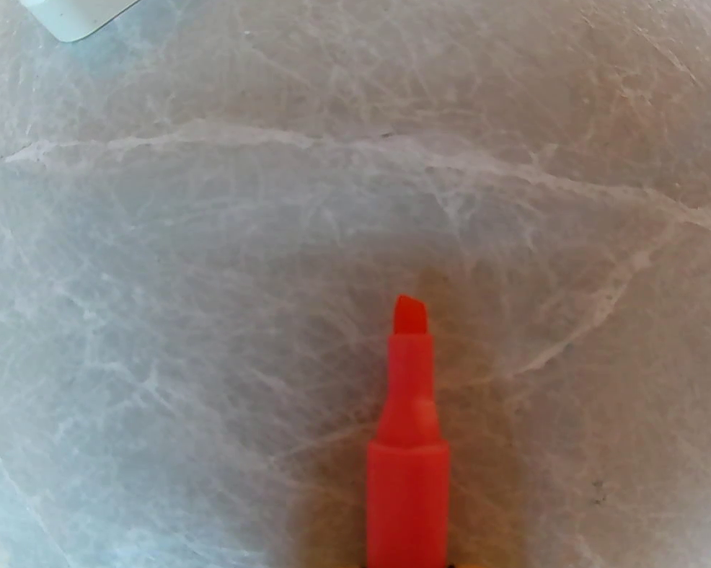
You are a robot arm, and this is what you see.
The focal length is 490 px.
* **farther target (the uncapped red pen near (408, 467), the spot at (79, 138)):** spot at (79, 138)
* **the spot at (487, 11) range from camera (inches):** 4.0
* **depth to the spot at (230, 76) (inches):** 4.0
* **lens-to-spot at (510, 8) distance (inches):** 4.0
